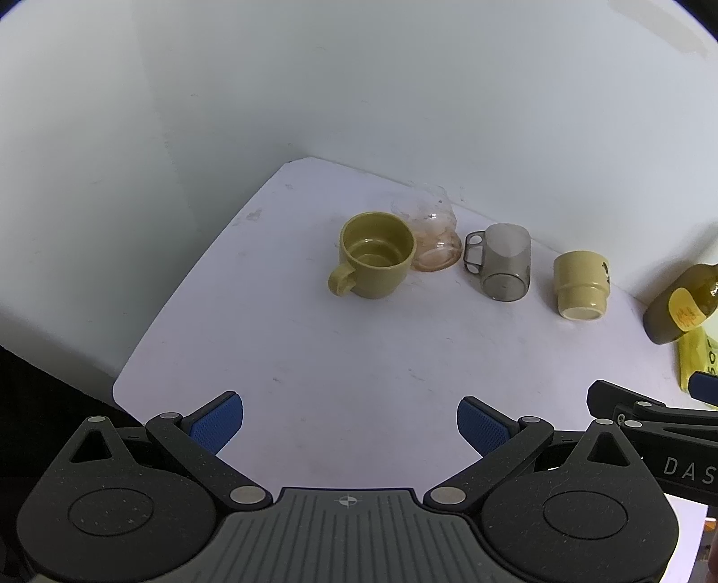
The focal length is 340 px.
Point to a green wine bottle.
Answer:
[682, 305]

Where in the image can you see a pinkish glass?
[431,238]

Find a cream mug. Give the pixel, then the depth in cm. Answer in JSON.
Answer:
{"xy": [581, 285], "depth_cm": 37.5}

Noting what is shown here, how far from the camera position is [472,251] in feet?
1.475

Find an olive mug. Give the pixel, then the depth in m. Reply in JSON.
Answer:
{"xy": [375, 256], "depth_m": 0.432}

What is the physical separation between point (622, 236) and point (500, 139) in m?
0.261

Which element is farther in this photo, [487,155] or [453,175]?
[453,175]

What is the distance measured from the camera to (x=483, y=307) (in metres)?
0.429

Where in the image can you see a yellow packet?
[696,359]

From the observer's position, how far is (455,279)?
0.448 metres

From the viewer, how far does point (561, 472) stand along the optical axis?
6.1 cm

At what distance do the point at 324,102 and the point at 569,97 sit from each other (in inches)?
14.48

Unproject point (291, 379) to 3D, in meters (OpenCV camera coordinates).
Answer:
(-0.069, 0.072, 0.371)

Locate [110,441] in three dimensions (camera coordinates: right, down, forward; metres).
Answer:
(-0.065, 0.034, 0.069)

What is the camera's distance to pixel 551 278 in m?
0.462

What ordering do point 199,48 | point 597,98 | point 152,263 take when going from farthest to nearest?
point 152,263, point 199,48, point 597,98

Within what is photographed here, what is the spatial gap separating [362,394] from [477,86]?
42.8 cm

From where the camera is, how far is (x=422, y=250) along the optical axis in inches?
16.58

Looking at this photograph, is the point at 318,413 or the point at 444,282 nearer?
the point at 318,413

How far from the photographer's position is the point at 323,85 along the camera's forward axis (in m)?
0.430

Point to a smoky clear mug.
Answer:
[503,263]

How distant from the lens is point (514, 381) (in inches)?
15.01

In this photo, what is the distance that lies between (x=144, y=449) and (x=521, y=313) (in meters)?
0.462
